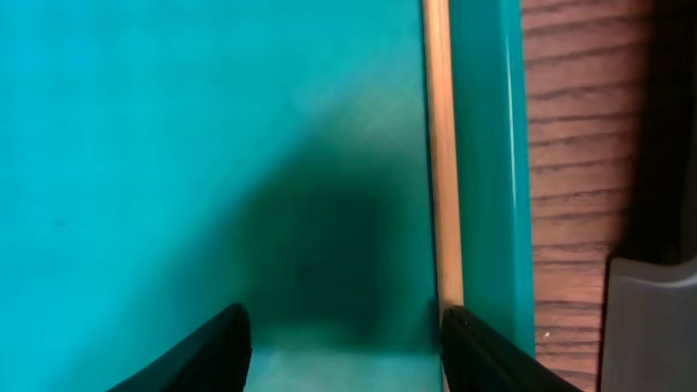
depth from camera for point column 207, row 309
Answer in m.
0.108 metres.
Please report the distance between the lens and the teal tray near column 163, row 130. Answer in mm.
The depth is 108 millimetres.
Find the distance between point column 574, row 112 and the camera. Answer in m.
Around 0.105 metres.
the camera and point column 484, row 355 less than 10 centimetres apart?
yes
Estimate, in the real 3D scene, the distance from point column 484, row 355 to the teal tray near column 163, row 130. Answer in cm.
Just about 10.5 centimetres.
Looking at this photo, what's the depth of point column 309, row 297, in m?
The depth is 0.107 metres.
